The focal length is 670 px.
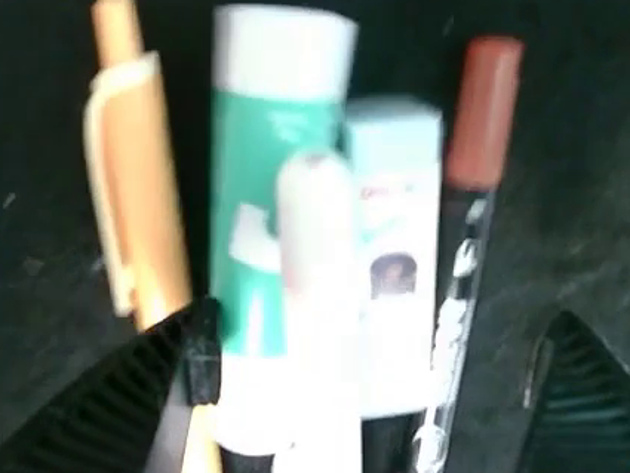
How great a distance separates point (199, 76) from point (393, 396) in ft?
0.272

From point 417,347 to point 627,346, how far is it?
0.205 ft

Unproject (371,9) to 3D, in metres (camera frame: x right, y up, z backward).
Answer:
(0.011, 0.045, -0.134)

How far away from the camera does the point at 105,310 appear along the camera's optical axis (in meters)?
0.144

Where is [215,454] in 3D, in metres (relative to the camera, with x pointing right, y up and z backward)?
(-0.023, -0.051, -0.158)

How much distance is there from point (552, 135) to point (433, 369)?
59 millimetres

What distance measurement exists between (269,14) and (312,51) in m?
0.010

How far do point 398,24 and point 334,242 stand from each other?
0.050 m

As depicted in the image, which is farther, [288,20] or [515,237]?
[515,237]

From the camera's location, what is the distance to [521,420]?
179 mm

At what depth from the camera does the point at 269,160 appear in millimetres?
124

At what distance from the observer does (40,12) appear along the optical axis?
12.0cm

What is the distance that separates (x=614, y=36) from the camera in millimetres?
150

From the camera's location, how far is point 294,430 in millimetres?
145

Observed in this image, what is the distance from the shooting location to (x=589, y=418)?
0.098m

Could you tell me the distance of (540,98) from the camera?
150 mm

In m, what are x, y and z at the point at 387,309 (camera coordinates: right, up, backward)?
(0.015, -0.015, -0.147)

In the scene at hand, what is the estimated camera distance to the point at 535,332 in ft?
0.563
